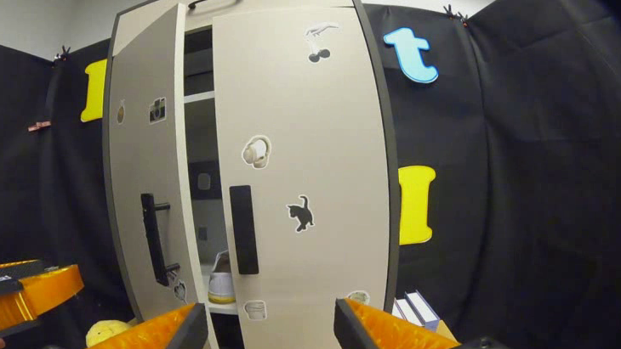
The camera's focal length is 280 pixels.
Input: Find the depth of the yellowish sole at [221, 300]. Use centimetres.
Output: 46.9
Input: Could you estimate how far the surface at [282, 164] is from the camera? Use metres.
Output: 0.414
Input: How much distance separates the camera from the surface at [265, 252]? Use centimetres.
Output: 41.6
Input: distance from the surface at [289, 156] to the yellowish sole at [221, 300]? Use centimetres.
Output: 35.1
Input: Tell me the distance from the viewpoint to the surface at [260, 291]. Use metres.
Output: 0.417
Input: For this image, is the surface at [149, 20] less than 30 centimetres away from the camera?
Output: no
